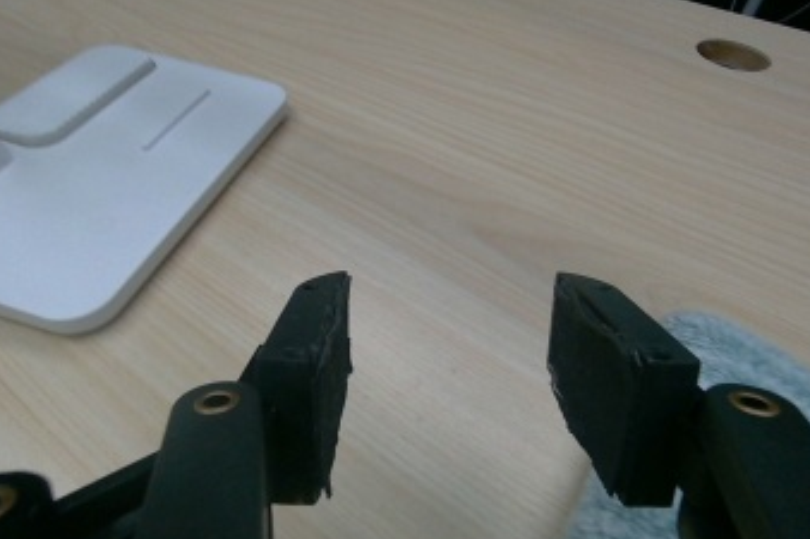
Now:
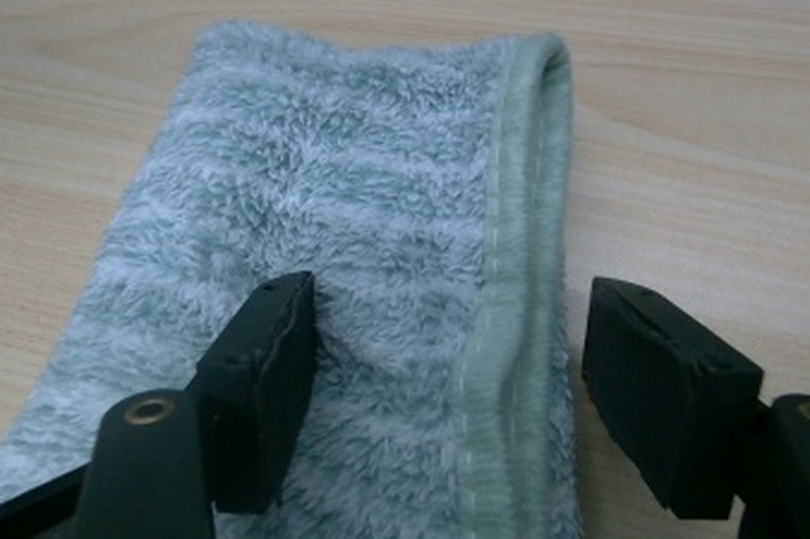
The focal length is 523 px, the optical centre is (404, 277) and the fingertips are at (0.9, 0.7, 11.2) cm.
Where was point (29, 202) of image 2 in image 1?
[481, 366]
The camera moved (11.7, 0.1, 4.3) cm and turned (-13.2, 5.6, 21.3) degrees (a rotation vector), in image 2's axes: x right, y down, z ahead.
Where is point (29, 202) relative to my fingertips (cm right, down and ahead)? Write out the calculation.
In image 1: (481, 366)
Lens distortion: small
Corrected for the turn = (481, 366) rotated by (13.2, -5.6, -21.3) degrees = (434, 223)
Parallax in x = 434 - 29 = 405 px
Pixels from centre = 434 - 404 = 30 px
Depth = (focal length · move right - pixels from centre · move ahead) / parallax = (523 · 11.7 - 30 · 4.3) / 405 = (6119.1 - 129) / 405 = 5990.1 / 405 = 14.8 cm
Right of the camera = (x - centre x) · depth / focal length = (29 - 404) · 14.8 / 523 = -10.6 cm
Down from the camera = (y - centre y) · depth / focal length = (202 - 277) · 14.8 / 523 = -2.1 cm
From the fingertips = (right, down, depth) - fingertips = (-10.6, -2.1, 14.8) - (0.9, 0.7, 11.2) = (-11.5, -2.8, 3.6) cm
Would the fingertips close on that exact spot? no
